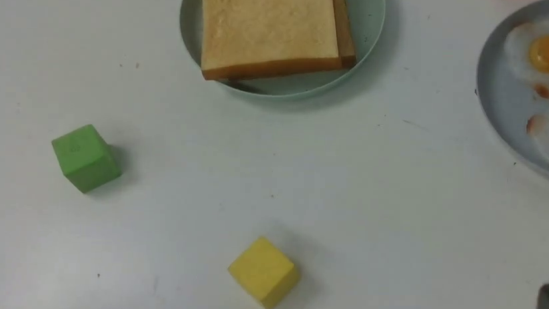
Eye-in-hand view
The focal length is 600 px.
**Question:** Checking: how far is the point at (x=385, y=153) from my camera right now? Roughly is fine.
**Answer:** 50 cm.

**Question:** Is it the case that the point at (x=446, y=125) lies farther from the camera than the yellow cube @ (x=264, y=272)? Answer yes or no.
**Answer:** Yes.

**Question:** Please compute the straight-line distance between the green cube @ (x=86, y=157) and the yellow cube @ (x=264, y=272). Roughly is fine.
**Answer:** 17 cm.

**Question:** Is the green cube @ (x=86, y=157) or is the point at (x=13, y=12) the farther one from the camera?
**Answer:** The point at (x=13, y=12).

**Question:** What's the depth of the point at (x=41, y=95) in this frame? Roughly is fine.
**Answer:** 57 cm.

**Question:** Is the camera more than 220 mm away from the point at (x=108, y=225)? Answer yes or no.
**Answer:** Yes.

